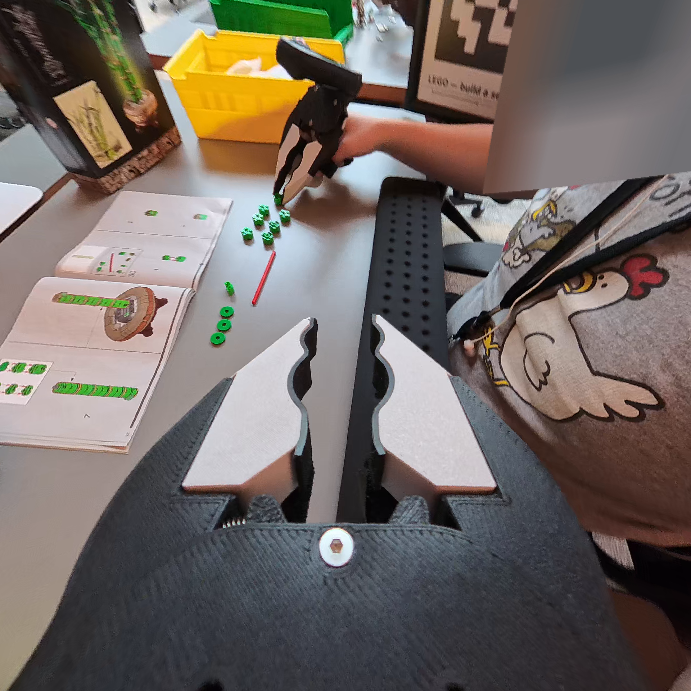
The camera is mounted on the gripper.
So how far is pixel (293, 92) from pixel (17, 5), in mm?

The distance is about 324 mm.

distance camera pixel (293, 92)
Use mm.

487 mm.

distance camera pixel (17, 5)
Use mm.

Looks like 310 mm.

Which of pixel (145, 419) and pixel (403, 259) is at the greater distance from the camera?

Pixel (403, 259), I'd say.

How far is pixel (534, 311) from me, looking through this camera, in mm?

About 267 mm.

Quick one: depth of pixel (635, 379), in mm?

Roughly 196 mm from the viewpoint.

